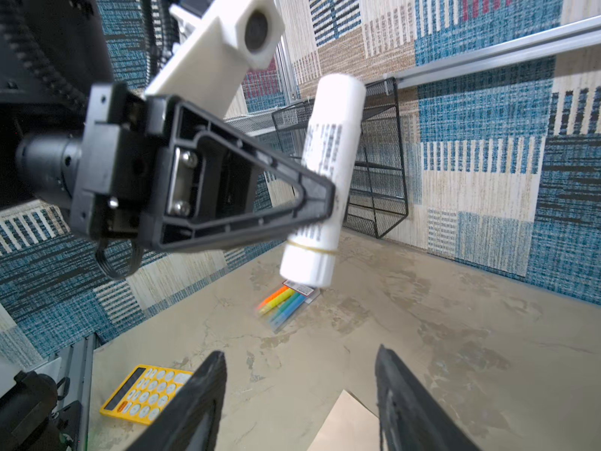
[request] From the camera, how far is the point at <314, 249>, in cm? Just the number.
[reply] 11.2
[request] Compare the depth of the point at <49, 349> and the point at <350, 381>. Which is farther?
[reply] point at <49, 349>
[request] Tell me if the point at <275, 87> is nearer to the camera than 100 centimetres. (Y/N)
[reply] Y
